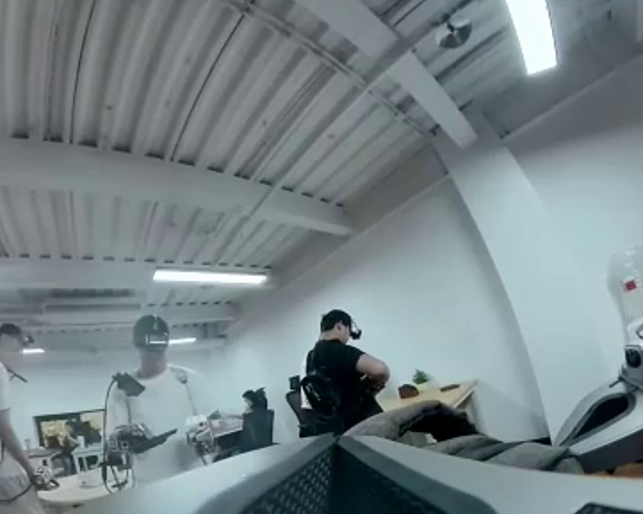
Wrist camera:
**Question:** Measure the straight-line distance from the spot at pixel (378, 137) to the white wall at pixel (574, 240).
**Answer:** Roughly 1.96m

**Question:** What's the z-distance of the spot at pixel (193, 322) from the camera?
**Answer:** Roughly 4.95m

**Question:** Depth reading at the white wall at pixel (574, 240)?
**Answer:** Roughly 1.69m

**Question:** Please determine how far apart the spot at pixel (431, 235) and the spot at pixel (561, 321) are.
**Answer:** Roughly 1.48m

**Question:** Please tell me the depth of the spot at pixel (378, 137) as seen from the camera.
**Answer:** Roughly 2.50m

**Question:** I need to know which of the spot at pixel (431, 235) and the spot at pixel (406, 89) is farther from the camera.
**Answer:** The spot at pixel (431, 235)

